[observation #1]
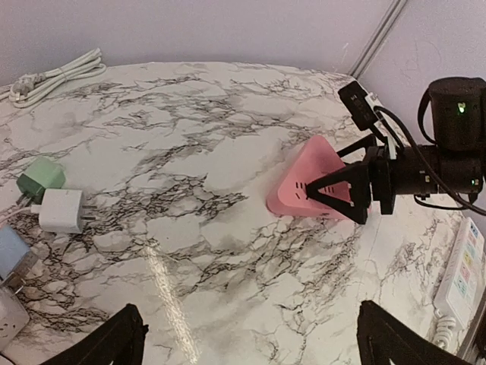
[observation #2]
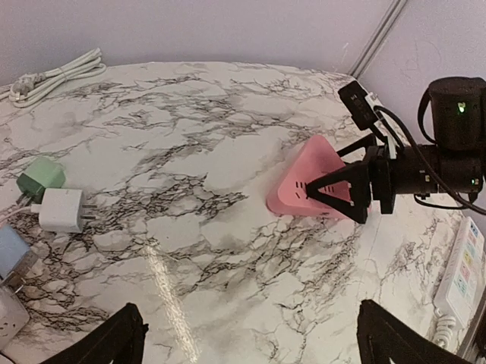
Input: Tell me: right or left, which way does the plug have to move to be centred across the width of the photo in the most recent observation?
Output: right
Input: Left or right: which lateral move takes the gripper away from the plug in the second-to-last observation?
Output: right
